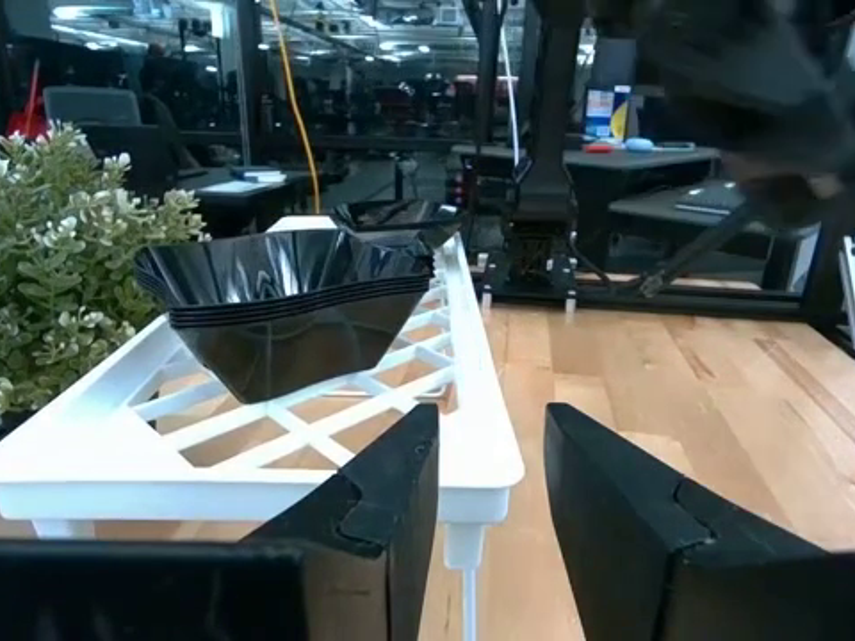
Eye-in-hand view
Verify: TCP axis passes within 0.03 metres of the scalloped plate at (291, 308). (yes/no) no
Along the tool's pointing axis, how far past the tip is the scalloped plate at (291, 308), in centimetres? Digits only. 6.9
